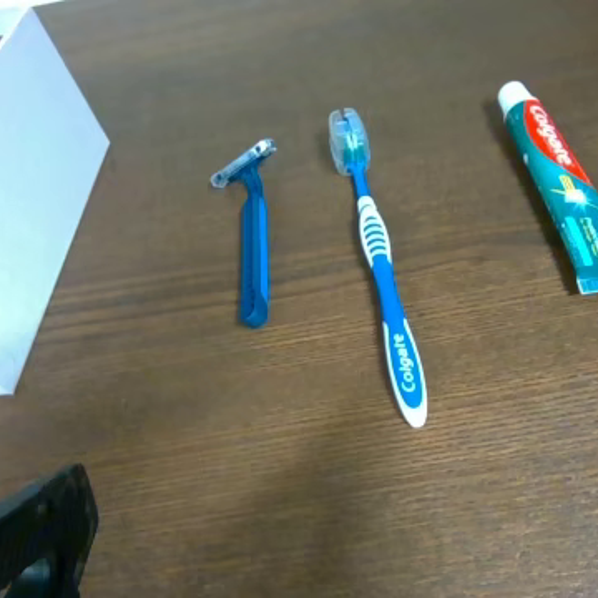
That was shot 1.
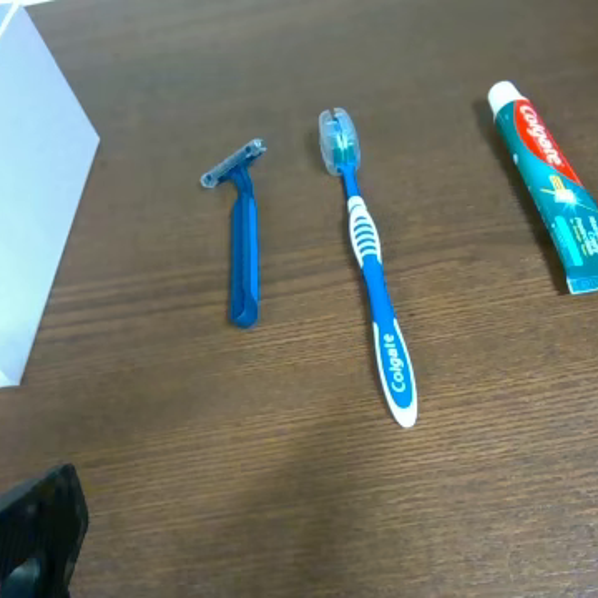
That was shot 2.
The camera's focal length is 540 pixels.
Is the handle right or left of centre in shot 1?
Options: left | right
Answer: right
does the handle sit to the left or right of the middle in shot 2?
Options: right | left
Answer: right
